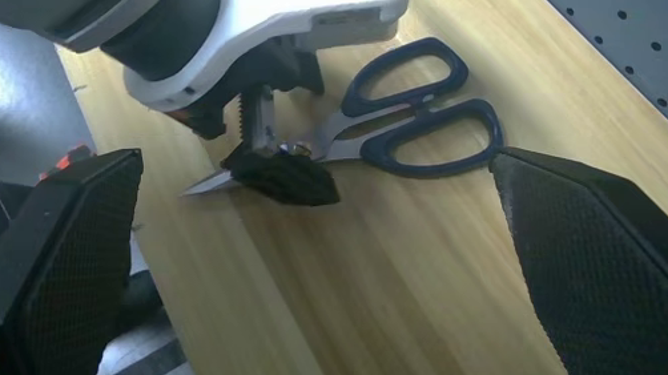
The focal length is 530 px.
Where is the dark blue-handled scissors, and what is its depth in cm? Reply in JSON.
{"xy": [378, 146], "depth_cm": 29.5}
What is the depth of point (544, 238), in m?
0.086
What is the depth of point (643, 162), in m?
0.286
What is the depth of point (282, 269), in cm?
27.5
